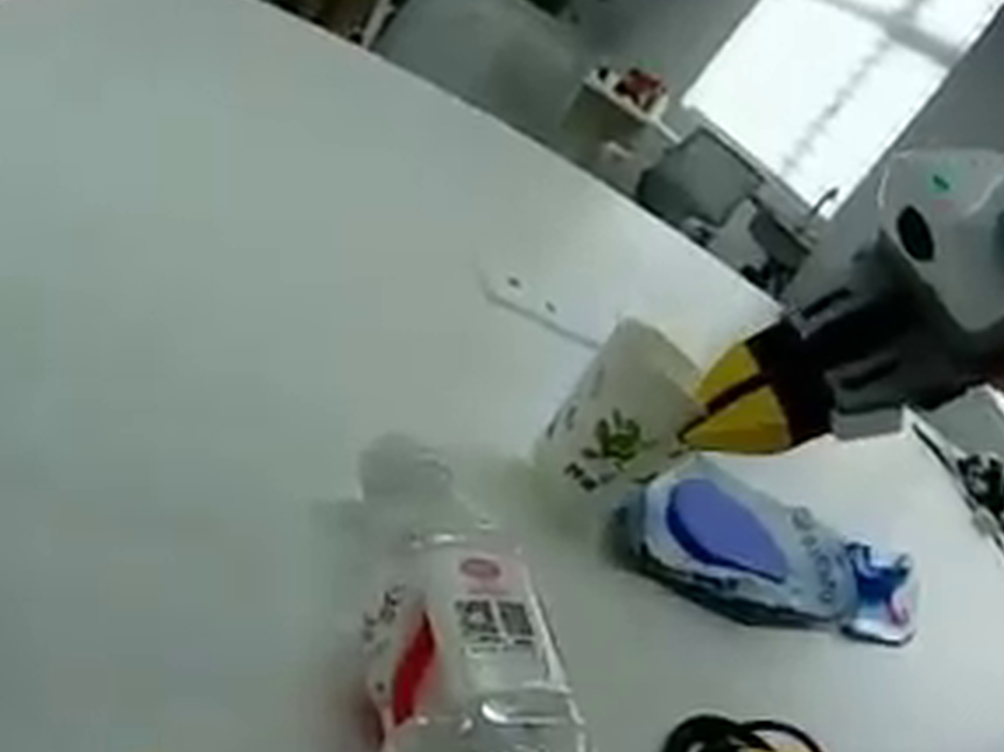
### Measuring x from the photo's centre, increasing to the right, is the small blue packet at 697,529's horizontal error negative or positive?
positive

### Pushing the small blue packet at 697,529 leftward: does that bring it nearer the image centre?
yes

